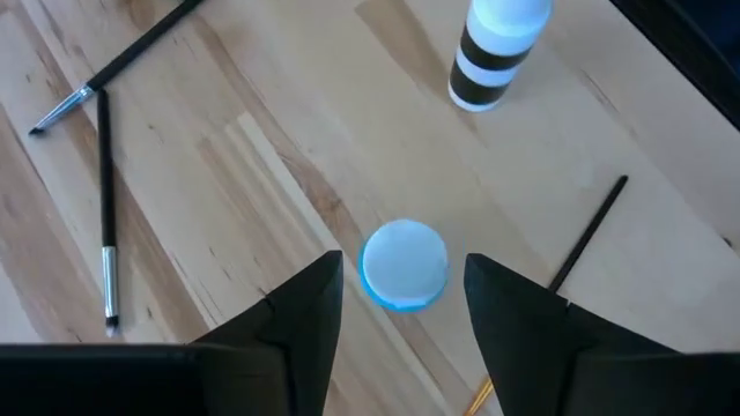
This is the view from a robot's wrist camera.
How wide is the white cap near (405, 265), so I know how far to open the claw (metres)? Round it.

roughly 0.03 m

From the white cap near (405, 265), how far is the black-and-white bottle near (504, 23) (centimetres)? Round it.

approx 11 cm

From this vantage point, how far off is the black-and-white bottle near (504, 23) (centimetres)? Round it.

I'd estimate 15 cm.

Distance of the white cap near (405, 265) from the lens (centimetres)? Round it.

11 cm from the camera.

